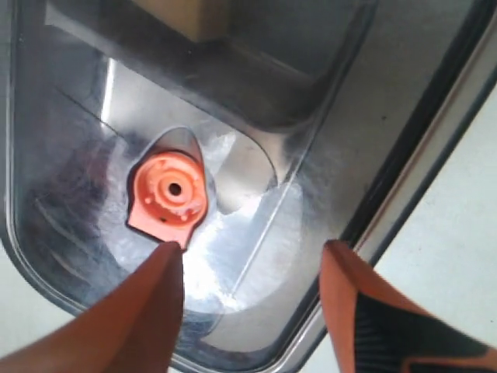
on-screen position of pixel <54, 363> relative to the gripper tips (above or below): below
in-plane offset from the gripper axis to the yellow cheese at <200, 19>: 2 centimetres left, 7 centimetres up
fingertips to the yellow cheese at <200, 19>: 13 centimetres
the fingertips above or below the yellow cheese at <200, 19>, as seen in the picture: below
